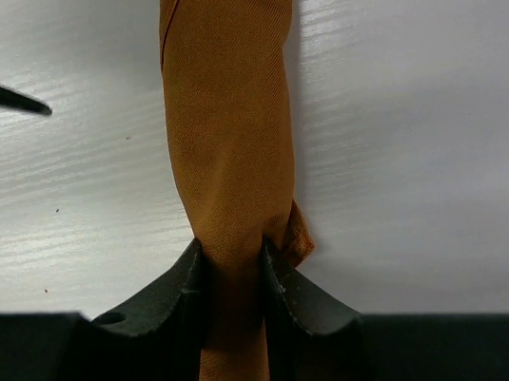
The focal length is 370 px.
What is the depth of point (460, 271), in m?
0.136
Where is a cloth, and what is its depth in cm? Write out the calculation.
Pixel: (224, 16)
Edge pixels: (182, 199), (292, 189)
Apparent span = sqrt((292 - 182)^2 + (199 - 189)^2) = 110 px
Real span: about 3.9 cm
Depth = focal length * real span / apparent span = 370 * 3.9 / 110 = 13.1 cm
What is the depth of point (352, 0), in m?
0.132
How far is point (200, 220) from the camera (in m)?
0.128
